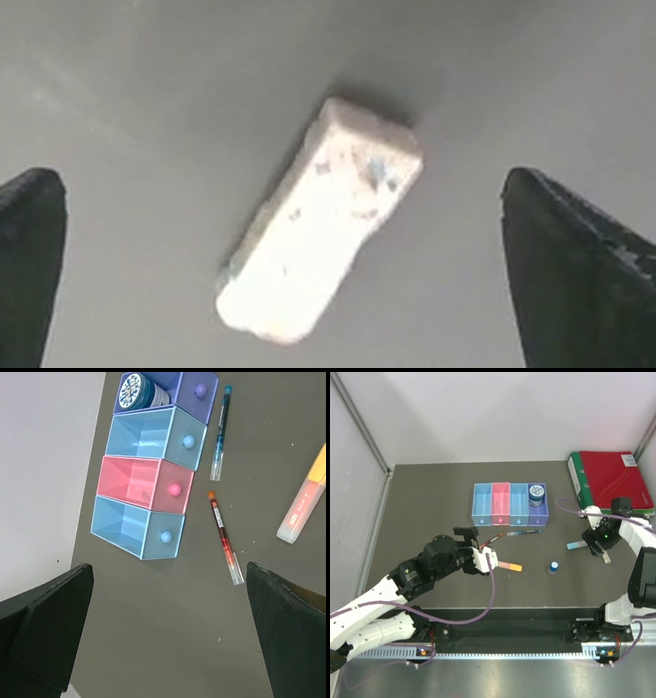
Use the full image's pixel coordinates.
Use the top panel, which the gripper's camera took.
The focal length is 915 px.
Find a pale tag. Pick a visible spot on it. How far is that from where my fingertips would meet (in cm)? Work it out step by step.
Where the fingertips would meet: pixel (281, 192), depth ≈ 14.9 cm
Pale tag: pixel (322, 217), depth ≈ 18.3 cm
Forward = object depth - fingertip depth = 18.3 - 14.9 = 3.4 cm
Right of the fingertips ≈ 0.7 cm
Down from the fingertips ≈ 1.0 cm
Distance = √(forward² + right² + down²) = √(3.4² + 0.7² + 1.0²) = 3.6 cm
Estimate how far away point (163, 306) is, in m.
0.206
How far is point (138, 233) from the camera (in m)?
0.195
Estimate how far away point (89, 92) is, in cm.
17.7
